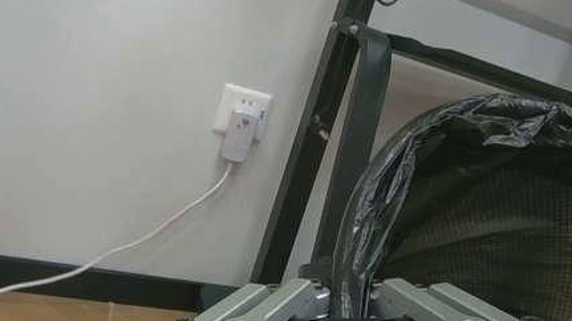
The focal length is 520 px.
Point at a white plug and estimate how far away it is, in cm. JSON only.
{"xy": [244, 120], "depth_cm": 86.7}
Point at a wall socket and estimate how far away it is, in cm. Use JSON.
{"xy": [235, 96], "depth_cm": 87.6}
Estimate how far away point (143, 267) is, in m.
0.929
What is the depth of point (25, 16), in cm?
76.0
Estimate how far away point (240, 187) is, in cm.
93.4
